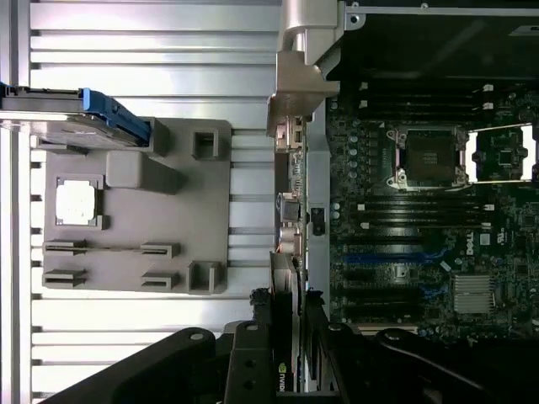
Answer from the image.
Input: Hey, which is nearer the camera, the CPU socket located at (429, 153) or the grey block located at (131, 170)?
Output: grey block
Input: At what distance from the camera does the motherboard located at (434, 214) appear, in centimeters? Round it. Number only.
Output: 38
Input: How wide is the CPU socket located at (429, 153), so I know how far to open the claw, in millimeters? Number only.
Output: 80
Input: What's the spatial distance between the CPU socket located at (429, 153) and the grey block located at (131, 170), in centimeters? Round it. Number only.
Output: 32
